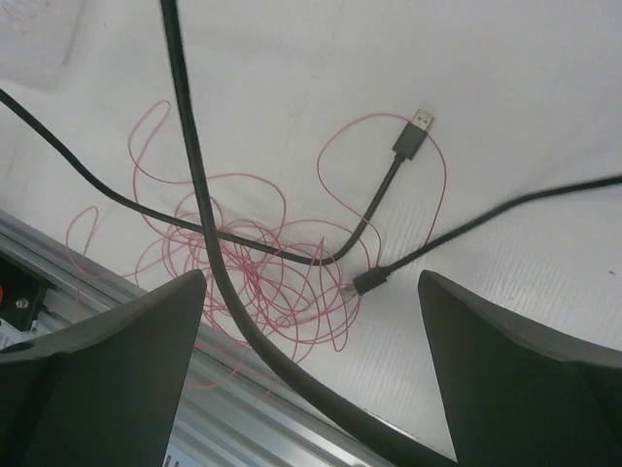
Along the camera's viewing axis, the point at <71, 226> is 457 mm out.
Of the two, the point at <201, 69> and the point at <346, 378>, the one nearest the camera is the point at <346, 378>.
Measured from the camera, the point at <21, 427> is 60 mm away.
